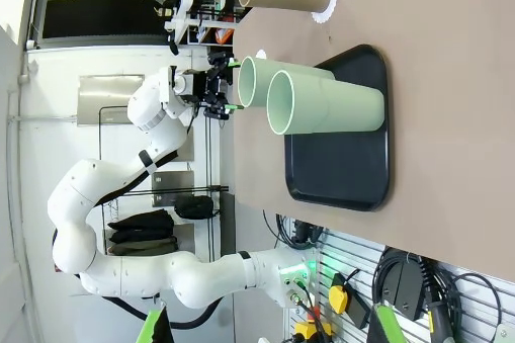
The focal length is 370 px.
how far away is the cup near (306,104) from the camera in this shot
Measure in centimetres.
44.5 cm
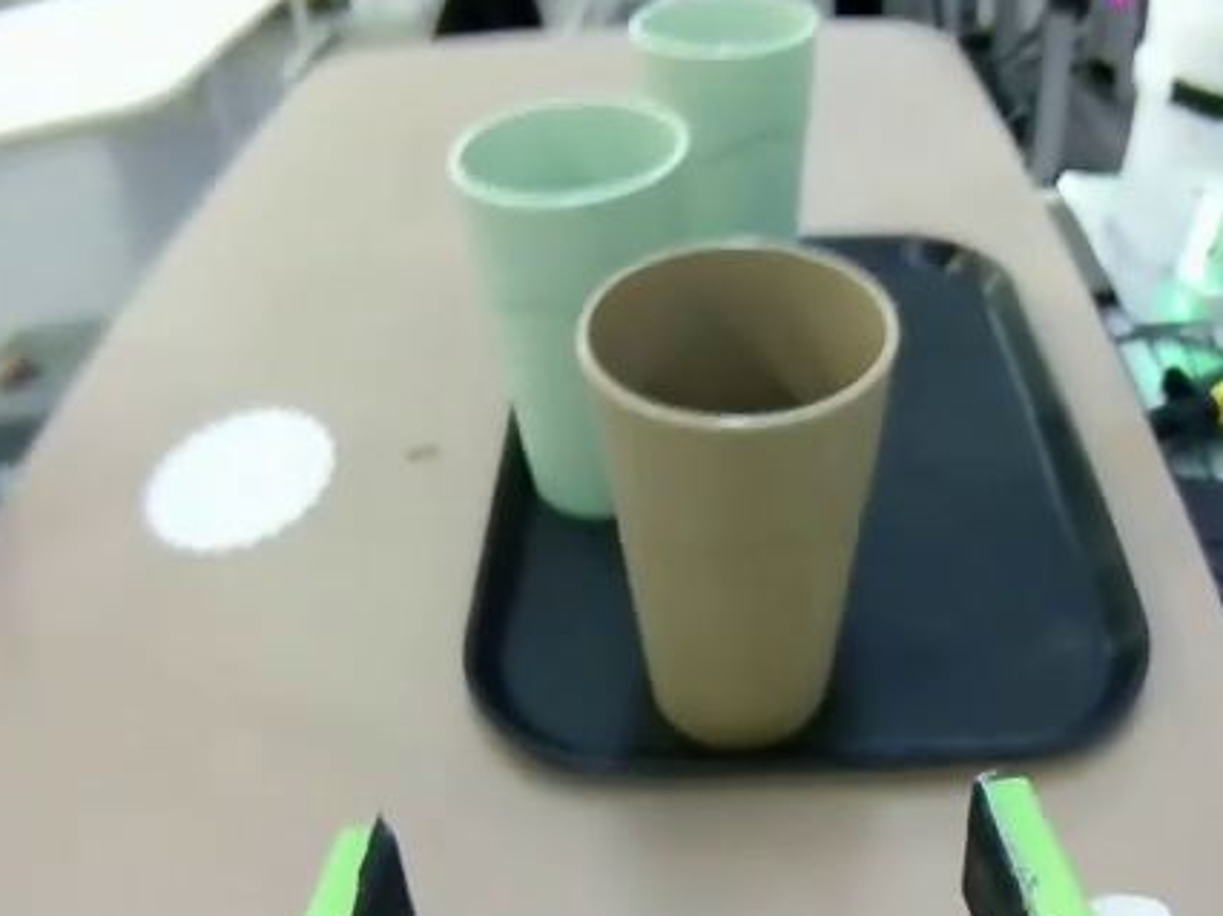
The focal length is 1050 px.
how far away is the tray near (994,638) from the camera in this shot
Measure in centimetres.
38.8 cm
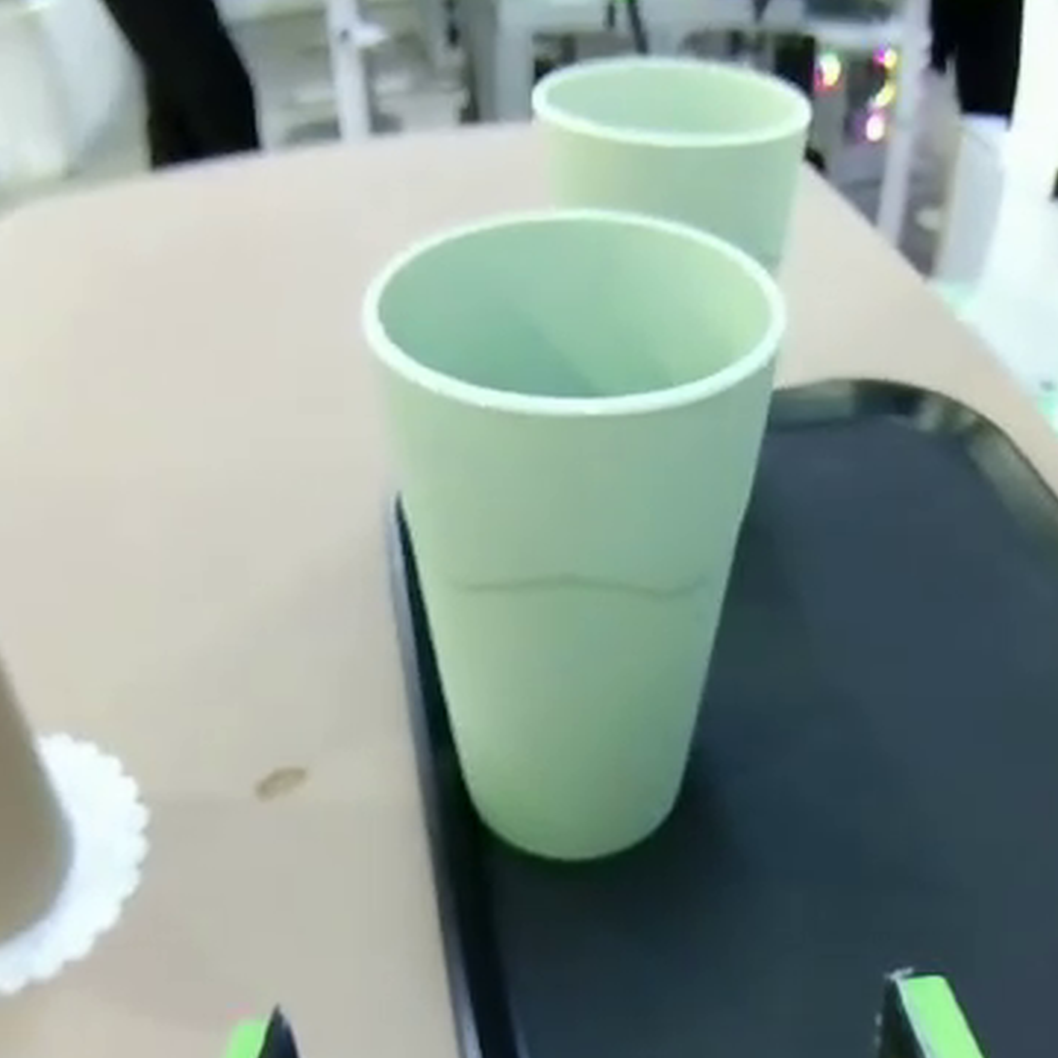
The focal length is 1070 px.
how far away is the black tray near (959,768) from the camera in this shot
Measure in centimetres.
32.4 cm
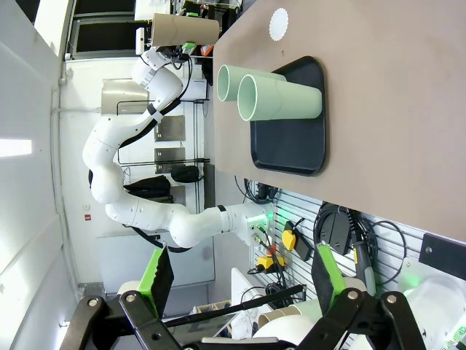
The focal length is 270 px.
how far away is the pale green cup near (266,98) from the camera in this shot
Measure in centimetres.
44.4 cm
